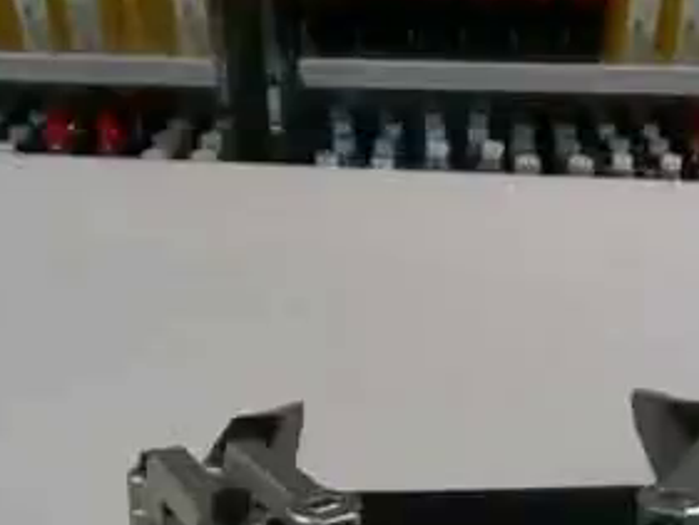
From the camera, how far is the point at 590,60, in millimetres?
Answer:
About 1115 mm from the camera.
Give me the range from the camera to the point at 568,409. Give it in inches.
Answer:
Roughly 16.0 in.
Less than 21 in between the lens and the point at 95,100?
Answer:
no
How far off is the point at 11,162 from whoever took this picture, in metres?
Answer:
It's 0.680 m away.
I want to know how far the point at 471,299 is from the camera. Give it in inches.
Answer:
The depth is 19.6 in.
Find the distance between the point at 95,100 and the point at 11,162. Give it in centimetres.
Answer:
Just about 68.3 cm.
